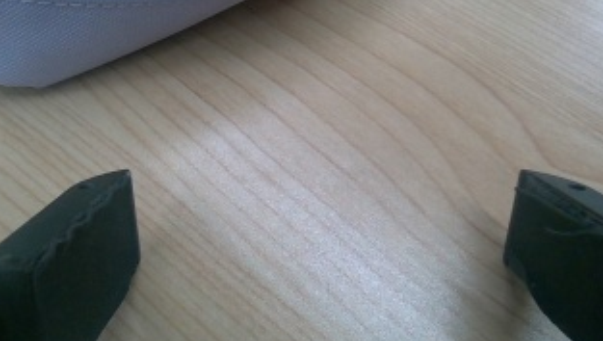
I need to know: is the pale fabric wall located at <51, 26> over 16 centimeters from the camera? No.
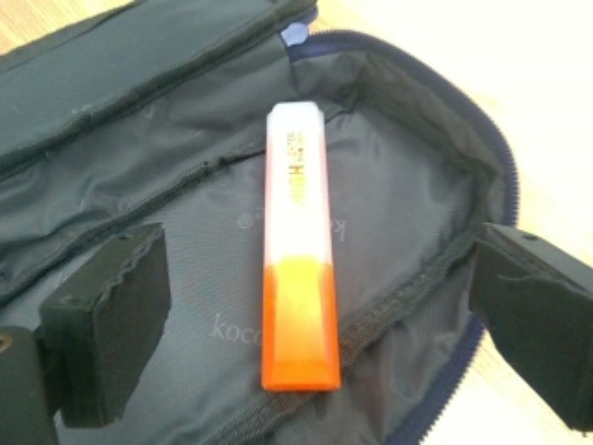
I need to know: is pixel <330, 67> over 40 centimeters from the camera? No.
